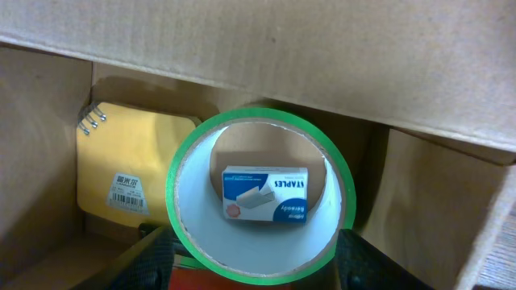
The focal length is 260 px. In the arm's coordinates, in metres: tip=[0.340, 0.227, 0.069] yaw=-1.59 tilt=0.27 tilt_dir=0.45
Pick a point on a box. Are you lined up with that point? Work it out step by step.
Box: pixel (264, 196)
Where the gripper would land: (269, 183)
Gap right in the picture ≈ -0.003 m
Gap up in the picture ≈ -0.009 m
Picture right, in the arm's axes = (cos(yaw), sin(yaw)) = (cos(-1.59), sin(-1.59)) = (-0.019, -1.000)
Picture up, in the arm's axes = (-sin(yaw), cos(yaw)) = (1.000, -0.019)
Move = gap right × picture right + gap up × picture up = -0.003 × (-0.019, -1.000) + (-0.009) × (1.000, -0.019) = (-0.009, 0.003) m
Target = tip + move = (0.340, 0.227) + (-0.009, 0.003) = (0.331, 0.230) m
Distance to move = √((-0.009)² + 0.003²) = 0.009 m
Lined up (within 0.02 m)? 0.009 < 0.02, so yes
